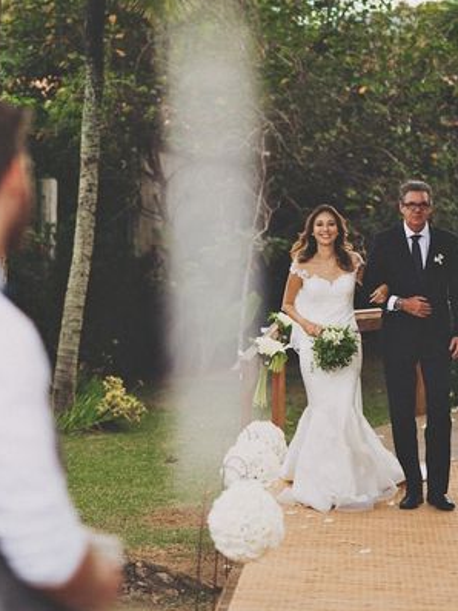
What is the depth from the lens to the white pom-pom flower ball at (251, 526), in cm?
439.8
